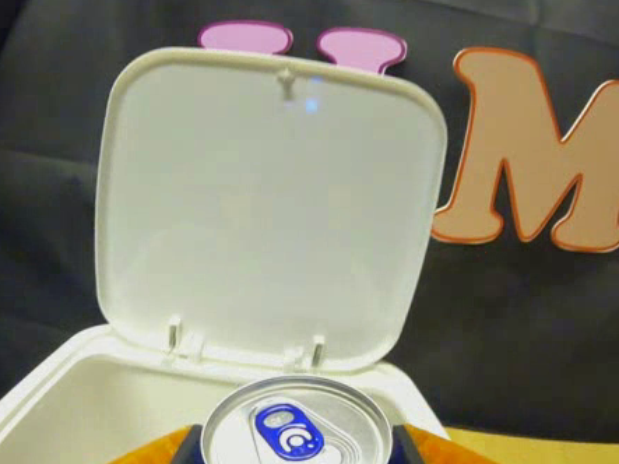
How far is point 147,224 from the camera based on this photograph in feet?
0.77

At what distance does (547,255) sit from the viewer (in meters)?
0.56

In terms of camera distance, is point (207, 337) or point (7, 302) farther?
point (7, 302)

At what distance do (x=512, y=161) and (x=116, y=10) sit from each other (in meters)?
0.69

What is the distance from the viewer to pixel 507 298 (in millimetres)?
585

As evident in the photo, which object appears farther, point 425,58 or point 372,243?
point 425,58

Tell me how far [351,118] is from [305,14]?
0.46m

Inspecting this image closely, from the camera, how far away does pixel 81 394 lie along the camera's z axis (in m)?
0.22

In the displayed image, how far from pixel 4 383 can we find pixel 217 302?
32.52 inches

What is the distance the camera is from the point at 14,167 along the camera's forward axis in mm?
659

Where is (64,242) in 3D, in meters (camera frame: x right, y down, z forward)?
(-0.414, 0.022, 0.669)

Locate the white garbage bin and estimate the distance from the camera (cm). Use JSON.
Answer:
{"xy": [42, 414], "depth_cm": 17.7}

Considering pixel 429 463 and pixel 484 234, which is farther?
pixel 484 234

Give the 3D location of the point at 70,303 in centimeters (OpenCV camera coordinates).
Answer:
(-41.7, 14.5, 68.5)

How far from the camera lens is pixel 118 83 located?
0.20 meters

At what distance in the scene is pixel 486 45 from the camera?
53.6 cm

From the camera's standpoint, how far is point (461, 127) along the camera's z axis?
559 mm

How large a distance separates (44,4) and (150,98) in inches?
28.23
